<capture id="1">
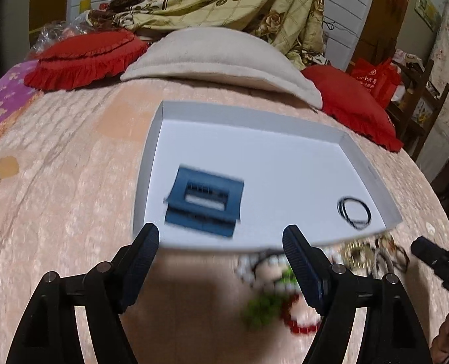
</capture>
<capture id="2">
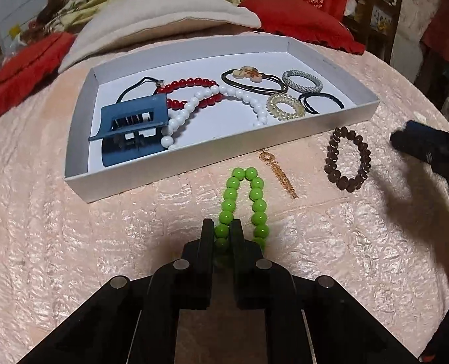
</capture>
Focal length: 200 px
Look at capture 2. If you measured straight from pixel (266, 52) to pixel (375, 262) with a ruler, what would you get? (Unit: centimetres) 34.2 centimetres
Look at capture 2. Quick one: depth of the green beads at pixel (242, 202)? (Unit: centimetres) 14.0 centimetres
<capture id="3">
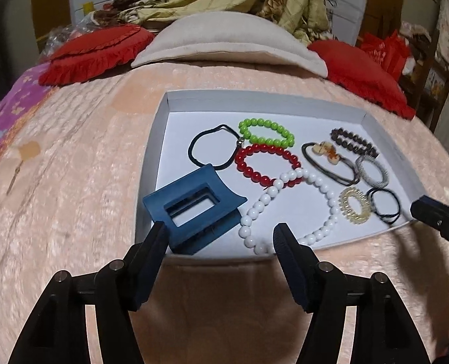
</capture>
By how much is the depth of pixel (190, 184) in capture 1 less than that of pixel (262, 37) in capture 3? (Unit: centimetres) 15.9 centimetres
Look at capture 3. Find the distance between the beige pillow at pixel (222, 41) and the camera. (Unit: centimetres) 34.5 centimetres
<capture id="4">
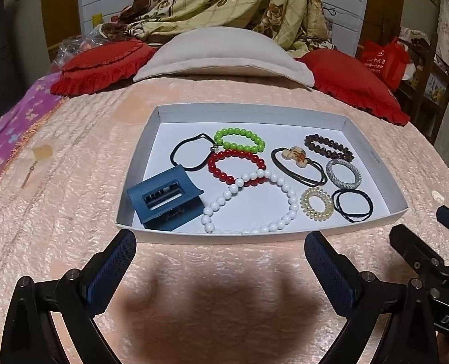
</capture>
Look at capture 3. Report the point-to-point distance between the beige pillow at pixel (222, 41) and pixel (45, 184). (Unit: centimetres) 39.9 centimetres
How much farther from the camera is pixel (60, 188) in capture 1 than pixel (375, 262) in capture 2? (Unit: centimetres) 4.9 centimetres
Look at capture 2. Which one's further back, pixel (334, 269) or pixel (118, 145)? pixel (118, 145)
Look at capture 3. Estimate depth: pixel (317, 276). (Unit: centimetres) 6.9 centimetres
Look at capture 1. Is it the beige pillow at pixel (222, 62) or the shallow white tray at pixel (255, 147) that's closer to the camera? the shallow white tray
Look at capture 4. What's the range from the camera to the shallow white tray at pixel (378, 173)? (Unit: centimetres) 24.2 centimetres
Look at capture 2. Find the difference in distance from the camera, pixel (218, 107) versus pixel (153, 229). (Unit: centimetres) 7.0 centimetres
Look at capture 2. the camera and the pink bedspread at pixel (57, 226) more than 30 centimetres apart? no
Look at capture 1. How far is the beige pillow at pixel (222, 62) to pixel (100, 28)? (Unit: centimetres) 63.3 centimetres
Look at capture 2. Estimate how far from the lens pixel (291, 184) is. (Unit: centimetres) 15.0 centimetres
